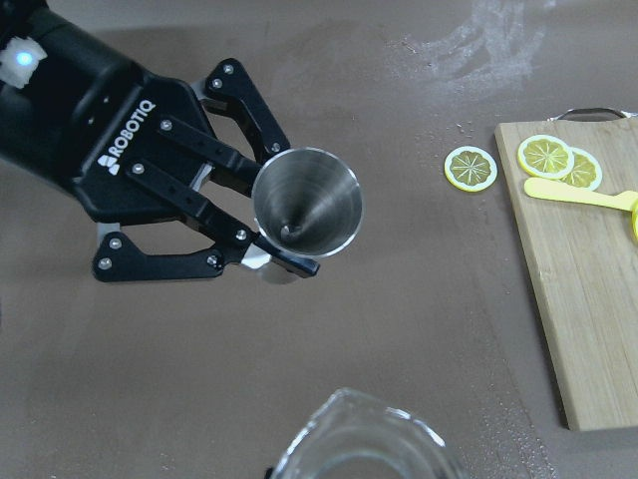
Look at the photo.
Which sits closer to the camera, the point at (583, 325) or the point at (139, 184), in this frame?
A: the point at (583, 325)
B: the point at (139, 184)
B: the point at (139, 184)
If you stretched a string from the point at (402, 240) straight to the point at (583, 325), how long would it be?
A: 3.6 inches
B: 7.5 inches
B: 7.5 inches
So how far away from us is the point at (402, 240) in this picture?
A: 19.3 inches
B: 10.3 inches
A: 19.3 inches
